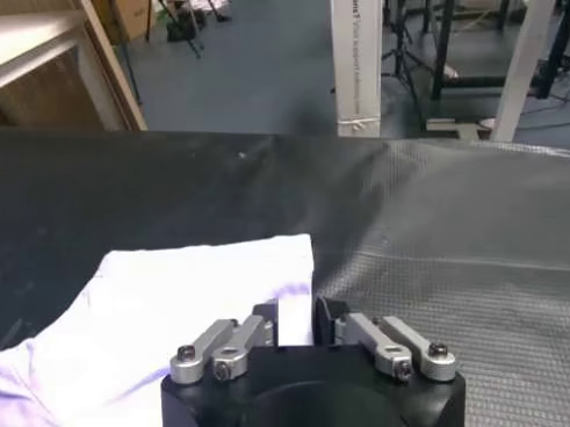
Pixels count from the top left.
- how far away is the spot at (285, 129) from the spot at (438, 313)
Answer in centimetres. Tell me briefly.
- I get 171.5 cm.
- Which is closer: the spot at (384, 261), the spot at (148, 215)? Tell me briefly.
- Pretty sure it's the spot at (384, 261).
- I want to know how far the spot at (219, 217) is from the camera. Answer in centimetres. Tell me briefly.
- I'd say 27.4 cm.
